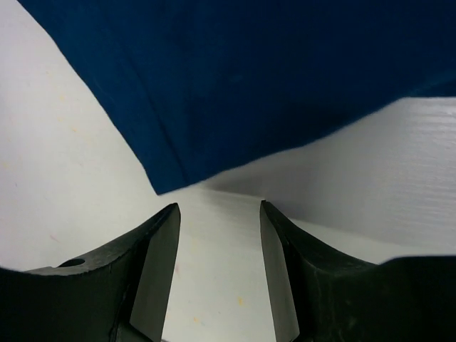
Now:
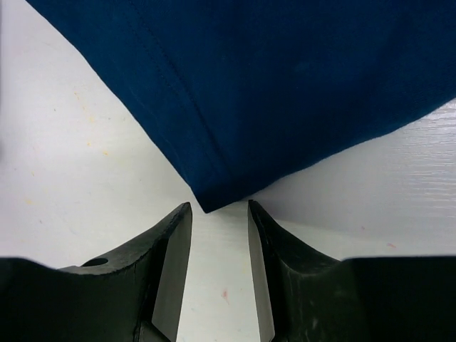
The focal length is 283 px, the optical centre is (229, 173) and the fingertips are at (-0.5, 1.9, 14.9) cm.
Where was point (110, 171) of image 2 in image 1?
[77, 146]
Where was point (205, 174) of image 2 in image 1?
[158, 160]
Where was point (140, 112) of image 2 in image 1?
[103, 97]
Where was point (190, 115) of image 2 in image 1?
[147, 105]
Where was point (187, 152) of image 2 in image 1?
[144, 137]
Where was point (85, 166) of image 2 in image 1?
[56, 139]
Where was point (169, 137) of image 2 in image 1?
[129, 122]
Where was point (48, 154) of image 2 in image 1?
[23, 124]
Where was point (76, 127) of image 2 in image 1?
[48, 103]
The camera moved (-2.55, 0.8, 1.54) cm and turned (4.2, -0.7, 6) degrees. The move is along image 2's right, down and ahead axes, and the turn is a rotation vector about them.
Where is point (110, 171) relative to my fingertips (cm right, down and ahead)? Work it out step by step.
In image 1: (77, 146)
Lens distortion: small
With the camera's turn undone = (77, 146) rotated by (-4.2, 0.7, -6) degrees = (81, 183)
Disparity in x = 81 - 110 = -29 px
Pixels from centre = 81 - 229 = -148 px
Depth = (focal length · move right - pixels from centre · move ahead) / disparity = (283 · (-2.55) - (-148) · 1.54) / (-29) = (-721.65 - (-227.92)) / (-29) = -493.73 / (-29) = 17.0 cm
Right of the camera = (x - centre x) · depth / focal length = (110 - 229) · 17.0 / 283 = -7.1 cm
Down from the camera = (y - centre y) · depth / focal length = (171 - 173) · 17.0 / 283 = -0.1 cm
From the fingertips = (right, down, depth) - fingertips = (-7.1, -0.1, 17.0) - (-0.5, 1.9, 14.9) = (-6.6, -2.0, 2.1) cm
Would closing now pinch that exact spot? no
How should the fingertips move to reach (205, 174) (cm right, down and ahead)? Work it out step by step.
In image 1: (158, 160)
Lens distortion: small
With the camera's turn undone = (158, 160) rotated by (-4.2, 0.7, -6) degrees = (162, 188)
Disparity in x = 162 - 205 = -43 px
Pixels from centre = 162 - 229 = -67 px
Depth = (focal length · move right - pixels from centre · move ahead) / disparity = (283 · (-2.55) - (-67) · 1.54) / (-43) = (-721.65 - (-103.18)) / (-43) = -618.47 / (-43) = 14.4 cm
Right of the camera = (x - centre x) · depth / focal length = (205 - 229) · 14.4 / 283 = -1.2 cm
Down from the camera = (y - centre y) · depth / focal length = (174 - 173) · 14.4 / 283 = 0.1 cm
From the fingertips = (right, down, depth) - fingertips = (-1.2, 0.1, 14.4) - (-0.5, 1.9, 14.9) = (-0.7, -1.8, -0.5) cm
Would closing now pinch that exact spot? maybe
